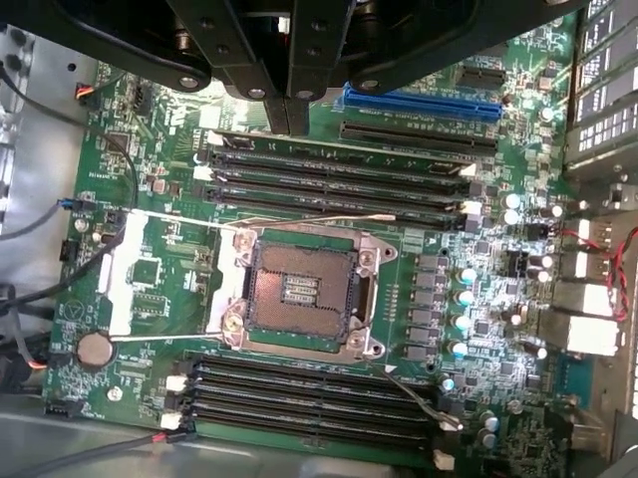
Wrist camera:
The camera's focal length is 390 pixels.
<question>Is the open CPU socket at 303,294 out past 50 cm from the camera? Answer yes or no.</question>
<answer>No</answer>
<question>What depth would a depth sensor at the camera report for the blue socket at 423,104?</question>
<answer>21.9 cm</answer>
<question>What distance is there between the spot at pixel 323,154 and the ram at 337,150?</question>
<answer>0.8 cm</answer>
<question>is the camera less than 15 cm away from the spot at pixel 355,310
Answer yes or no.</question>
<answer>No</answer>
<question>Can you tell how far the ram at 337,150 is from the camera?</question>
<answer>22.2 cm</answer>
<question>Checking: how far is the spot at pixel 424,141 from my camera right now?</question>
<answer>22.0 cm</answer>
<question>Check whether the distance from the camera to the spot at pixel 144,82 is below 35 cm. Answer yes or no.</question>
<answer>Yes</answer>
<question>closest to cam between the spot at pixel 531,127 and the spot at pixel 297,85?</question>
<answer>The spot at pixel 297,85</answer>
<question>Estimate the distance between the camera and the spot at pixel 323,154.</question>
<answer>22.2 cm</answer>
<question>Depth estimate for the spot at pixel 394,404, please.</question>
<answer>21.7 cm</answer>
